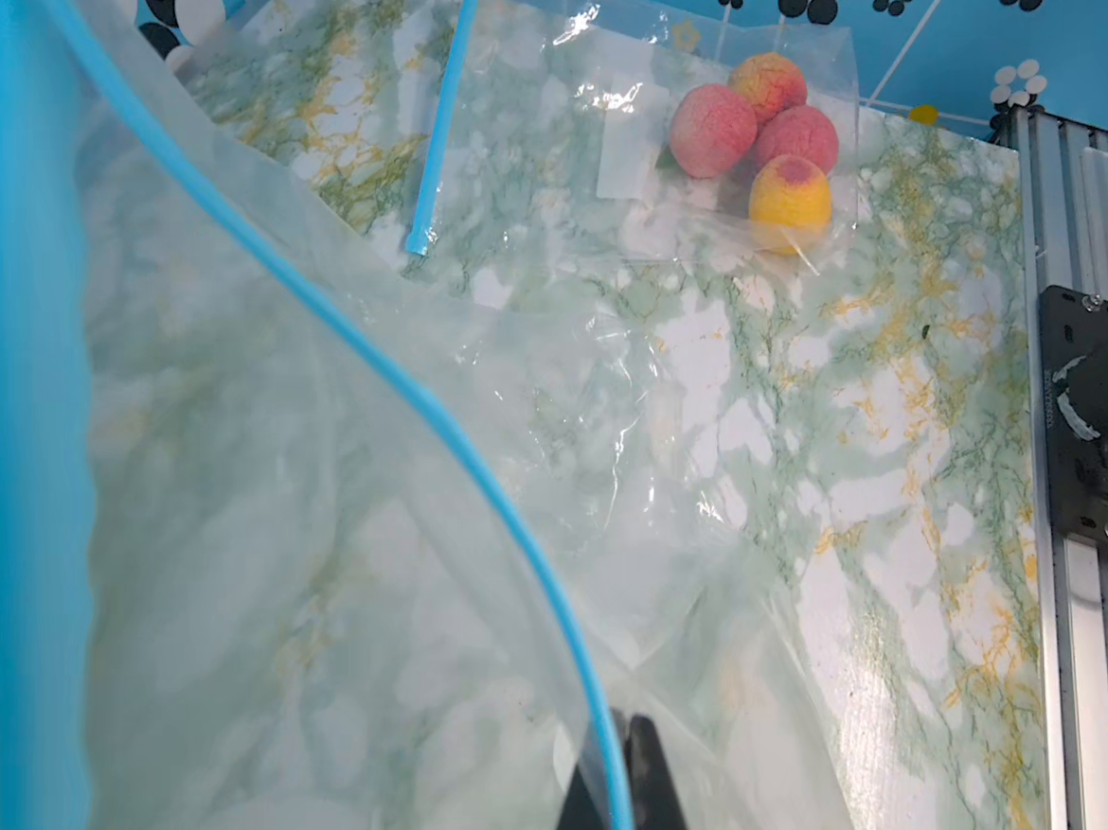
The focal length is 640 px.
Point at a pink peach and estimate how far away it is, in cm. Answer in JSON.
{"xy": [714, 119], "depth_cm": 50.0}
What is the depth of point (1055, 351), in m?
0.474
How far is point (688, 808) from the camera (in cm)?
32.1
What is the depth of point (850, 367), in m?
0.462
